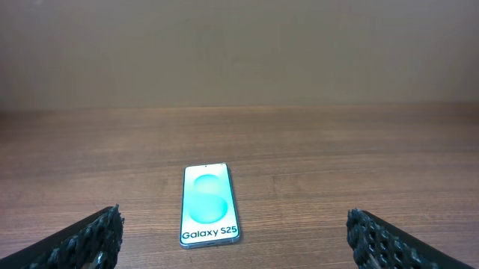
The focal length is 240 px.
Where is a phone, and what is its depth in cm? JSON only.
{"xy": [210, 227], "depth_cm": 28.8}
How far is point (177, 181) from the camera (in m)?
0.371
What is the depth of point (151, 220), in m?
0.306
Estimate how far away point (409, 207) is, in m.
0.328
